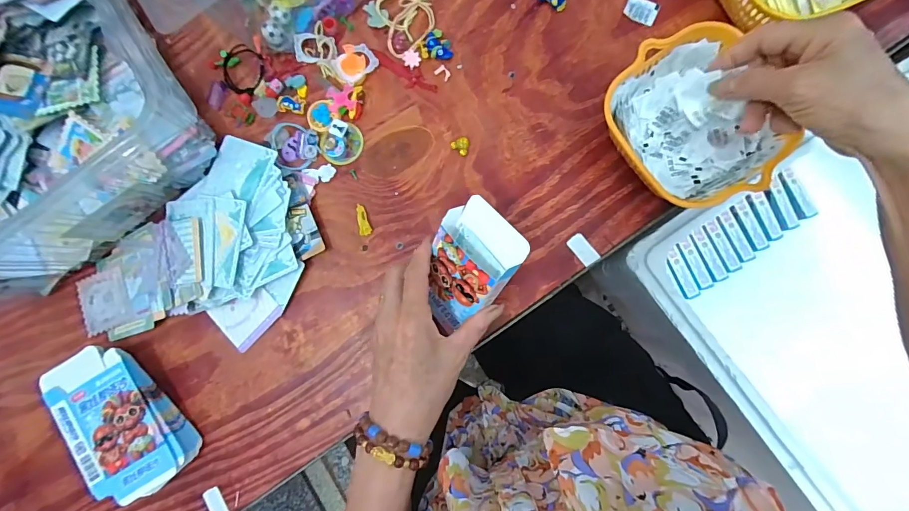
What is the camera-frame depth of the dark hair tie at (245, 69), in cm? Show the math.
Edges: (243, 44), (243, 94)
True span across the view: about 5.4 cm
Span in pixels = 94 - 44 = 50 px
Focal length: about 400 px
Depth = focal length * true span / span in pixels = 400 * 5.4 / 50 = 43.2 cm
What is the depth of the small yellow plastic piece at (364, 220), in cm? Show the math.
Edges: (361, 204), (366, 236)
True span across the view: about 3.3 cm
Span in pixels = sqrt((366 - 361)^2 + (236 - 204)^2) = 32 px
Depth = focal length * true span / span in pixels = 400 * 3.3 / 32 = 41.2 cm
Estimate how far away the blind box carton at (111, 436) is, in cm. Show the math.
Edges: (74, 354), (161, 488)
True span across the view: about 15.8 cm
Span in pixels = sqrt((161 - 74)^2 + (488 - 354)^2) = 160 px
Depth = focal length * true span / span in pixels = 400 * 15.8 / 160 = 39.5 cm
